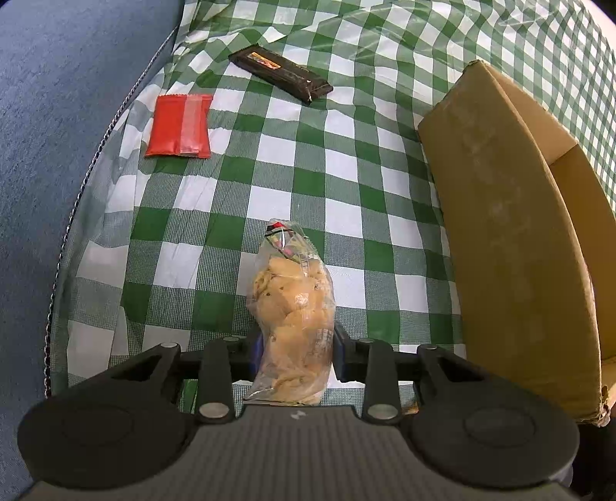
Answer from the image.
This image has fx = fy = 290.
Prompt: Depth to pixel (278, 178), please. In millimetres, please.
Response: 231 mm

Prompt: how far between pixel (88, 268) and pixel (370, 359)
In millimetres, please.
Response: 167 mm

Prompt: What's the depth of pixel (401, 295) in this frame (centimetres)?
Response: 22.1 cm

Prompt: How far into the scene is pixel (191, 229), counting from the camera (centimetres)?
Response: 19.4 cm

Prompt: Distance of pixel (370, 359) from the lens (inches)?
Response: 3.4 in

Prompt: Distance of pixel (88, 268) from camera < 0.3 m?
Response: yes

